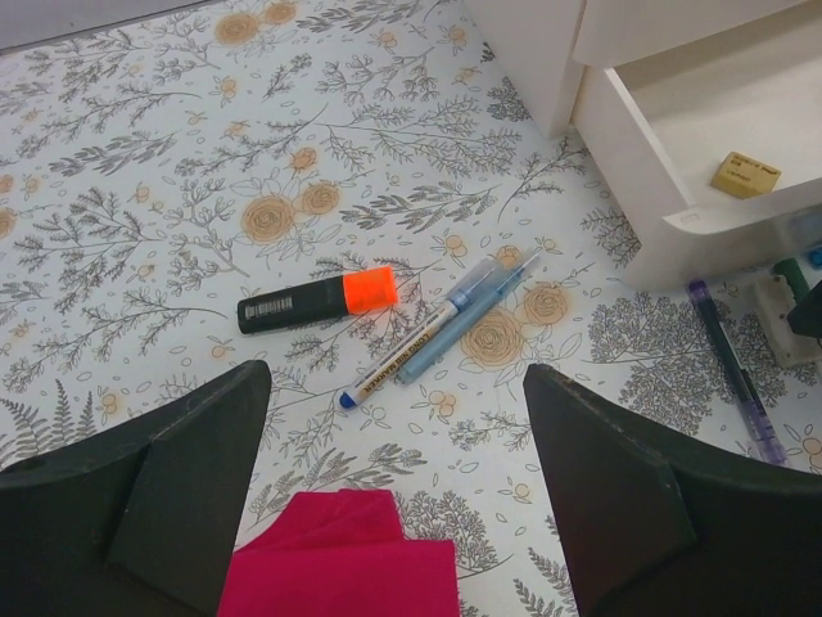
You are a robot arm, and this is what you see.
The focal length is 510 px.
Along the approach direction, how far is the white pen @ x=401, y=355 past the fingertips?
Around 9.7 centimeters forward.

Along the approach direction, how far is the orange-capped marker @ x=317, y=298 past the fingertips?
Around 13.2 centimeters forward.

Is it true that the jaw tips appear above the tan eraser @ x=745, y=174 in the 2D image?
No.

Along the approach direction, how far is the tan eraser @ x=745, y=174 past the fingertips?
Around 18.9 centimeters forward.

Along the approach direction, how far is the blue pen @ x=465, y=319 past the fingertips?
Around 11.6 centimeters forward.

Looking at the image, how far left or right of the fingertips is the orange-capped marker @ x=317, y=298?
It comes to 5.3 centimeters to the left.

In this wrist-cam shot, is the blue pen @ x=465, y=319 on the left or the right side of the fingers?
That's right.

